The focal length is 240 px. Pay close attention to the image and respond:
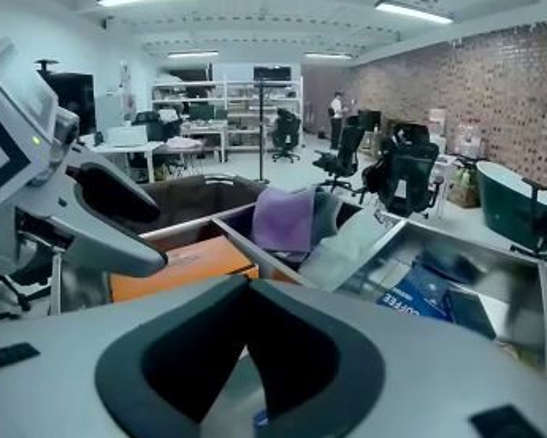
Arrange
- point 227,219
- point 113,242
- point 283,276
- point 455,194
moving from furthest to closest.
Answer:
point 455,194 > point 227,219 > point 283,276 > point 113,242

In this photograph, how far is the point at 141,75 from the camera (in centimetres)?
365.5

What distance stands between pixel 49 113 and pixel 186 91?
15.724ft

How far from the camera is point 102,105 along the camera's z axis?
2574 millimetres

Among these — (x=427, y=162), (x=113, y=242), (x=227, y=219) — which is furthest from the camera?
(x=427, y=162)

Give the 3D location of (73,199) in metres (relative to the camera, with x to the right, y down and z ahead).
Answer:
(-0.137, -0.007, 0.135)

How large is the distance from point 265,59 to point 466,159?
375.3 centimetres

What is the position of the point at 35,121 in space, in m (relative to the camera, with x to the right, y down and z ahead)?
(-0.133, -0.046, 0.089)

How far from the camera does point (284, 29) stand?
3309 mm

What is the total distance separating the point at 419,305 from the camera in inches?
11.92

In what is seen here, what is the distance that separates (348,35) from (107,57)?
14.244 ft

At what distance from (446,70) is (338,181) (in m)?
2.559

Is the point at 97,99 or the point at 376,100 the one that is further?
the point at 376,100

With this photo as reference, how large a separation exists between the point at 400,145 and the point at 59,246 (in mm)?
2201

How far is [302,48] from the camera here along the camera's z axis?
3844 millimetres

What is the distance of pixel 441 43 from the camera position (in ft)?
9.239

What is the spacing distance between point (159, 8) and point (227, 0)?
1.105m

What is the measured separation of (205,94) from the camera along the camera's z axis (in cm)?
405.5

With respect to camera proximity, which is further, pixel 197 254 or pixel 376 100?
pixel 376 100

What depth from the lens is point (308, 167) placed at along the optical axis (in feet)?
13.503

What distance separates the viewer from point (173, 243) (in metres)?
0.339

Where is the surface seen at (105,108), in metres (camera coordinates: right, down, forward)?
(-2.334, -1.425, 2.605)

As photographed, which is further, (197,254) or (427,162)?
(427,162)
